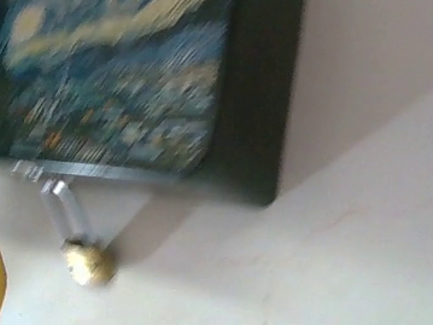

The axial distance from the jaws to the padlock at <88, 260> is 14.6 cm.
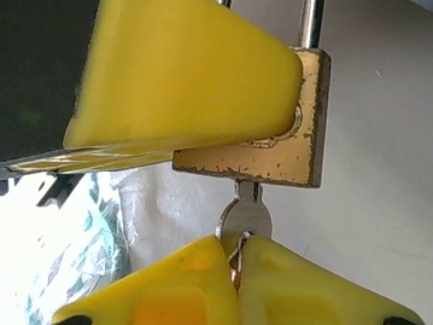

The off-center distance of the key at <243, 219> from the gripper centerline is 0.1 cm right.
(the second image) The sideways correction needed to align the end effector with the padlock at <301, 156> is 1.1 cm right.
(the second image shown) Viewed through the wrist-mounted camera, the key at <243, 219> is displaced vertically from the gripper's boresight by 1.0 cm up.
